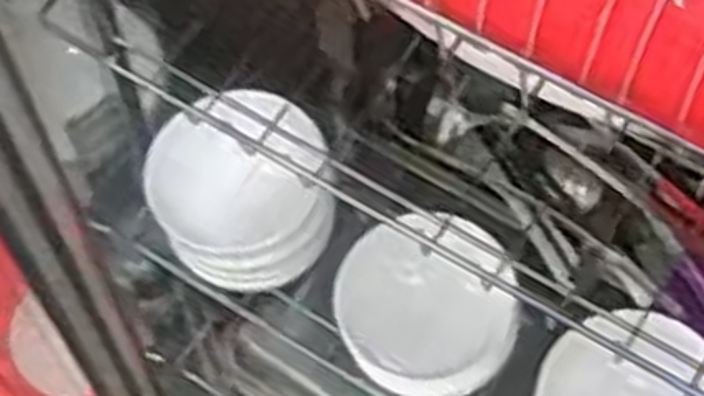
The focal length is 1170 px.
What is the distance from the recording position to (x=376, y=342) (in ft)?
2.659

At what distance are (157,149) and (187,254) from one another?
0.080 meters

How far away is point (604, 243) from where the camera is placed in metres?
0.829

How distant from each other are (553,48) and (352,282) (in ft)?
0.781

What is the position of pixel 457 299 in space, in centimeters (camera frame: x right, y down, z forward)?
(7.2, 6.9, 79.5)

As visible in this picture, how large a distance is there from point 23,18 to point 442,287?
1.059 ft

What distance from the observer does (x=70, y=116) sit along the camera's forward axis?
2.627ft

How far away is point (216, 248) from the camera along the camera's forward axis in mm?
834

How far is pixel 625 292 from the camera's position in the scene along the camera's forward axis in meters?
0.821

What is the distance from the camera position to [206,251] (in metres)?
0.834

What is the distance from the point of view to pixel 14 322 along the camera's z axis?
46.55 inches

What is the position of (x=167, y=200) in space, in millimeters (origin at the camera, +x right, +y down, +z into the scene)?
(-127, 2, 818)

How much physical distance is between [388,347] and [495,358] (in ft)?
0.246

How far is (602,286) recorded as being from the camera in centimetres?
82.4

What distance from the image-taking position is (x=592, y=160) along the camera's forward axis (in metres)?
0.839

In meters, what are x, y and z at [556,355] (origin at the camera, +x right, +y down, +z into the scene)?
(0.128, 0.099, 0.728)

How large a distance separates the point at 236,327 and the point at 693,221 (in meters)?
0.453
